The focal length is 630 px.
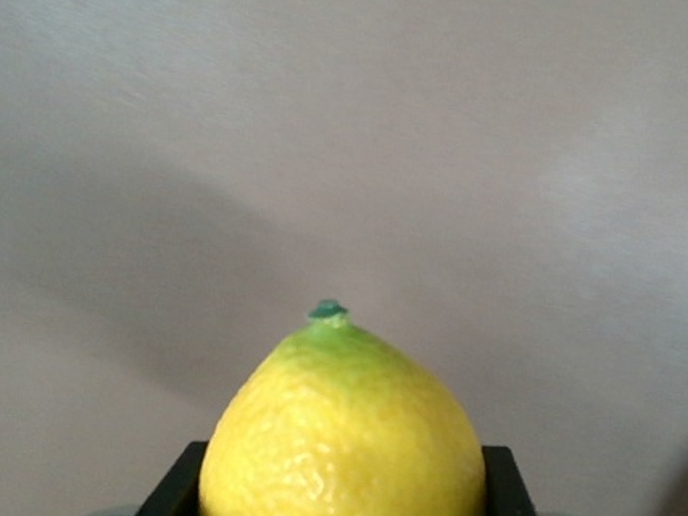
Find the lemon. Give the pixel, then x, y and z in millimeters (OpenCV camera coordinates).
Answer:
(342, 481), at (0, 42, 118)

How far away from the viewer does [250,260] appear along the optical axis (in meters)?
0.259

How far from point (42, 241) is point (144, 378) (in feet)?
0.227

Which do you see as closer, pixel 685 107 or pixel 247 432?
pixel 247 432

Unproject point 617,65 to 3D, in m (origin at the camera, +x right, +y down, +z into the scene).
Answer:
(0.110, -0.077, 0.241)

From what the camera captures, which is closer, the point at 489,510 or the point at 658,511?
the point at 489,510

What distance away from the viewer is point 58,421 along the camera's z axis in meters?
0.274

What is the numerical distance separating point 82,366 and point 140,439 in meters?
0.040

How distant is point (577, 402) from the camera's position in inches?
10.54

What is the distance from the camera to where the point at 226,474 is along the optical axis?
0.419 ft

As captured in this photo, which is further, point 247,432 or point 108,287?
point 108,287

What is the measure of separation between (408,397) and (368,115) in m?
0.145

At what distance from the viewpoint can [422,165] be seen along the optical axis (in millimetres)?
250

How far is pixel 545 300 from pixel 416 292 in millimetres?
55

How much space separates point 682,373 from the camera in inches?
10.40

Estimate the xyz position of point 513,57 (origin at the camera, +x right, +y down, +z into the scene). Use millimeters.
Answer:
(67, -79, 241)

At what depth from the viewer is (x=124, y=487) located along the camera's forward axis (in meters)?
0.279

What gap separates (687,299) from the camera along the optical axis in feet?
0.847
